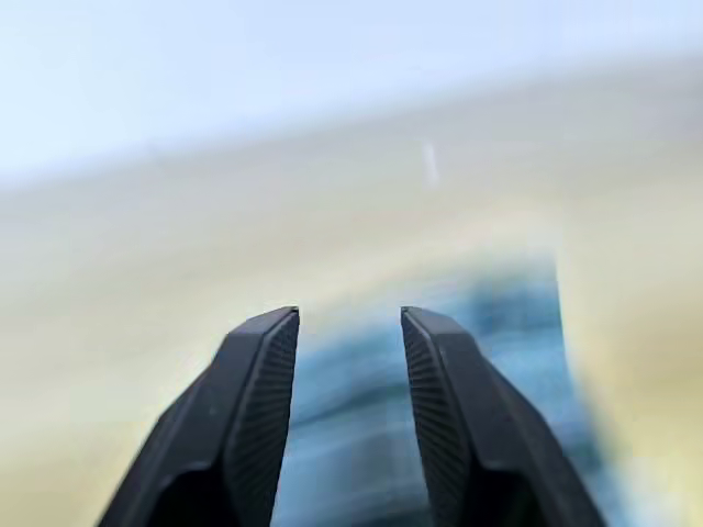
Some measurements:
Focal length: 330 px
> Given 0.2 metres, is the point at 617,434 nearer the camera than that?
yes
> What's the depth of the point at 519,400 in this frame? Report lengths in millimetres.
62 millimetres
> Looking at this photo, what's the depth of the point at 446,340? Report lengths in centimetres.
7.2 centimetres
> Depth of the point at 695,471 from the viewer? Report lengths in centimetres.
11.5 centimetres
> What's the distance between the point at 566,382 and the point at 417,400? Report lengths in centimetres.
10.9 centimetres
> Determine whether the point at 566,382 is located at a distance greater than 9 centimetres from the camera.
yes
